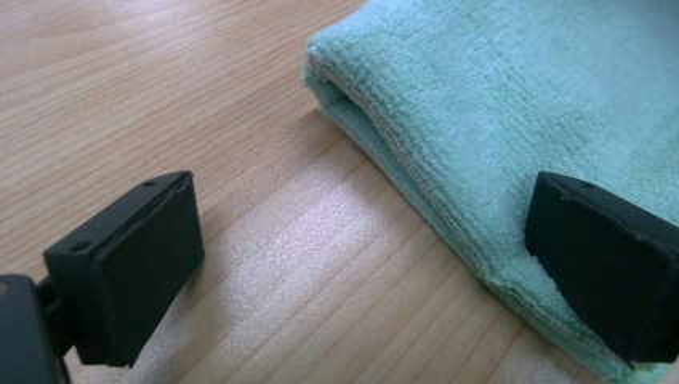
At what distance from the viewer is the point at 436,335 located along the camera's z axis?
0.091 meters

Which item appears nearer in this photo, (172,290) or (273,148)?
(172,290)

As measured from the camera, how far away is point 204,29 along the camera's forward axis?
131 mm

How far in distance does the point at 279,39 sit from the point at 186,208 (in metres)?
0.081

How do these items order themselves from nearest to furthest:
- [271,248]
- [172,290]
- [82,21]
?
[172,290]
[271,248]
[82,21]

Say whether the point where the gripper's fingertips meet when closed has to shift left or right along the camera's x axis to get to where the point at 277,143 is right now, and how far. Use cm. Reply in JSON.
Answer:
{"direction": "left", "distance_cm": 3.0}

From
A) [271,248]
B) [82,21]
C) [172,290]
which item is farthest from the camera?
[82,21]

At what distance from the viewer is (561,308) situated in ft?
0.250

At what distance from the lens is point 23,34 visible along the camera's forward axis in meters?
0.126

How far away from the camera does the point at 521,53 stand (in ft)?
0.324

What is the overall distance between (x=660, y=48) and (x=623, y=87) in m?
0.029

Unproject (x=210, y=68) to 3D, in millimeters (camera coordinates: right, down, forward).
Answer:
(-46, -44, 123)

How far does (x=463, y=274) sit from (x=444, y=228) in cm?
1.4

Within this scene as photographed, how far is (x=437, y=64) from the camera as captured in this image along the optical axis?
88 millimetres

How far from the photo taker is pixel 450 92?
8.8cm

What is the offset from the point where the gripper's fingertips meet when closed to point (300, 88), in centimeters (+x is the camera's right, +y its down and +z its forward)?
(-2.4, -3.8, 1.0)

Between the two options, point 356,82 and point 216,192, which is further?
point 216,192

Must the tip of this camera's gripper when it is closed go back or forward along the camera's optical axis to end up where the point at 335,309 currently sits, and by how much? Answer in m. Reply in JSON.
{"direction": "back", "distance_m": 0.020}

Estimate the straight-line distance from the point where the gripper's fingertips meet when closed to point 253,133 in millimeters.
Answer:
43

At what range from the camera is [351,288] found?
0.310 ft

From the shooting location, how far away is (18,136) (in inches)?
4.30

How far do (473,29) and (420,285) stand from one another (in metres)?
0.071

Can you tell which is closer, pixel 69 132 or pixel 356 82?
pixel 356 82

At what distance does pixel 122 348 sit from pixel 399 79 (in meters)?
0.079

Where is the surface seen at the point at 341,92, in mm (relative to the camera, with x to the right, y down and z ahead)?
(1, -28, 97)

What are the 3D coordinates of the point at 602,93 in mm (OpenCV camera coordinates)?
(79, -30, 103)

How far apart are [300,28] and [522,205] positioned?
0.101m
